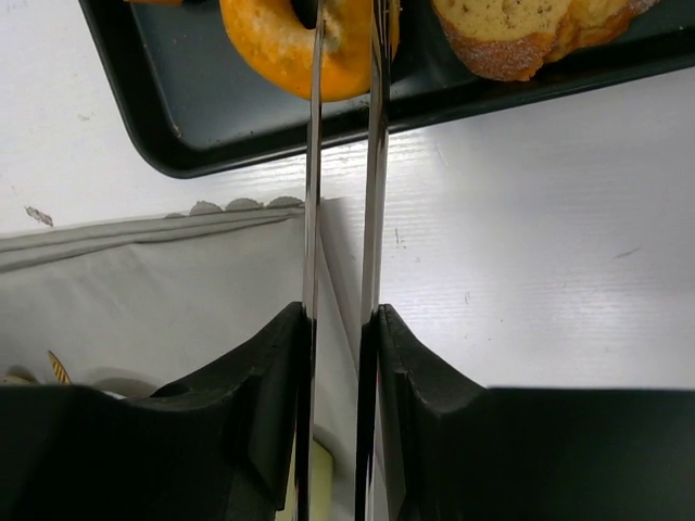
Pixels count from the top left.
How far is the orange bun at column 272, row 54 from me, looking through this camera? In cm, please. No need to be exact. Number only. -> 20
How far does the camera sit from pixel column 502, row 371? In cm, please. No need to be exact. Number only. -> 27
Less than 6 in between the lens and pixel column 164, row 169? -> No
